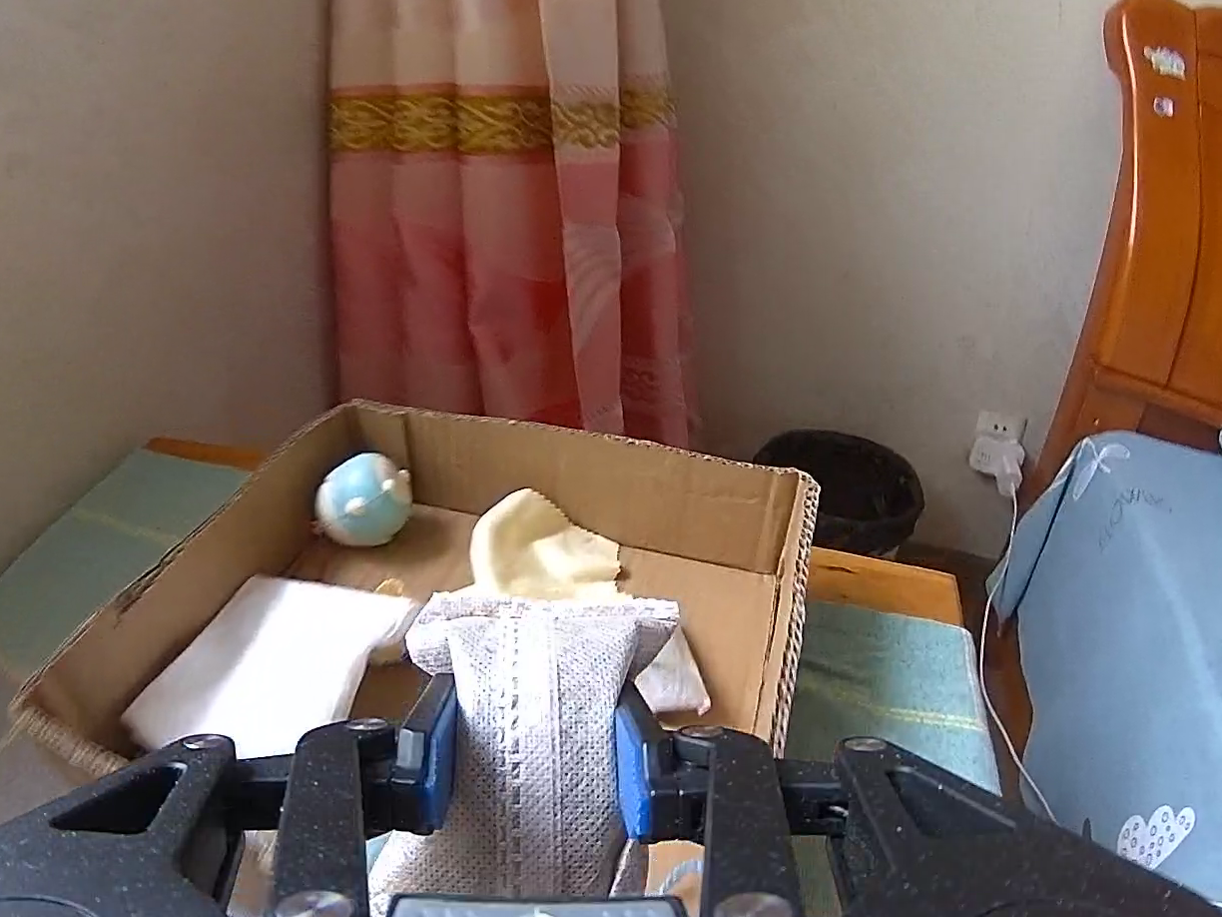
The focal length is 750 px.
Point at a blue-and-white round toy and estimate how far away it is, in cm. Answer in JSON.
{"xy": [363, 498], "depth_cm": 36.1}
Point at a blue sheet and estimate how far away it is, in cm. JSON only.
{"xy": [1123, 597], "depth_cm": 61.3}
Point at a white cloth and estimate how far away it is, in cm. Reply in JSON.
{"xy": [281, 660], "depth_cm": 30.0}
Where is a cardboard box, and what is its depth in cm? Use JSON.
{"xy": [713, 534], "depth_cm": 37.2}
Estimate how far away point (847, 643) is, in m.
0.348
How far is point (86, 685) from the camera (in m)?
0.252
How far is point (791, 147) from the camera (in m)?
0.889
